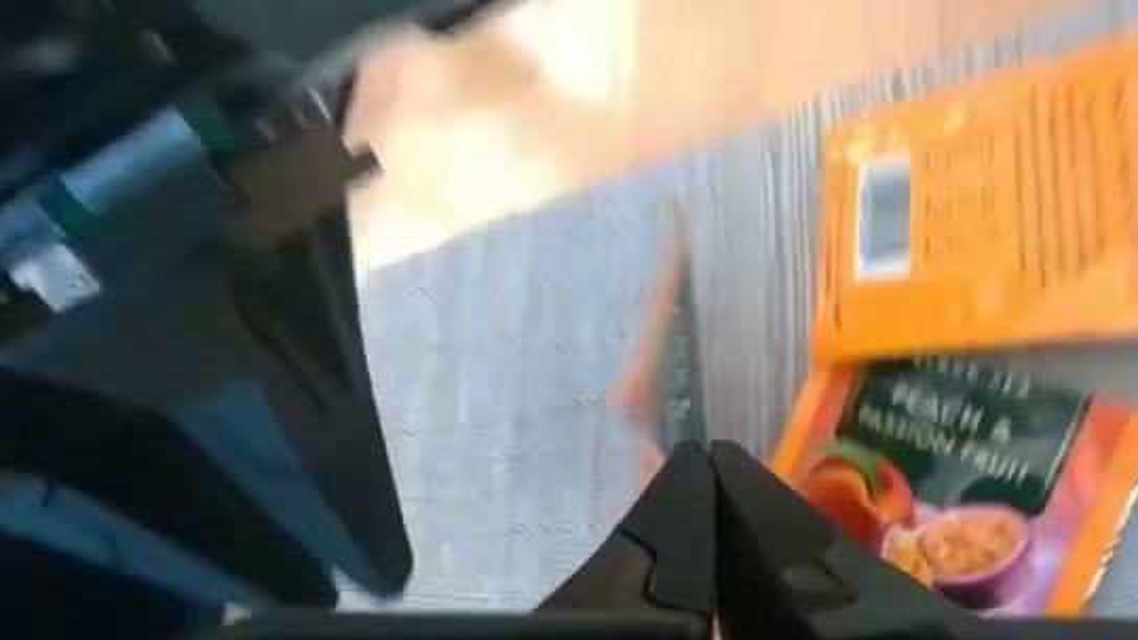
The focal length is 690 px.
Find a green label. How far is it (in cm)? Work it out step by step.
Position in the image: (970, 429)
Opposite edges: (851, 402), (1060, 465)
Span in the image = √((1060 - 851)² + (465 - 402)²) = 218 px
Physical span ≈ 4.0 cm
Distance from the camera = focal length × physical span / span in the image = 690 × 4.0 / 218 = 12.7 cm
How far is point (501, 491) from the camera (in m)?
0.208
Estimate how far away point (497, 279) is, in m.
0.237
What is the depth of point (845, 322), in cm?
14.9
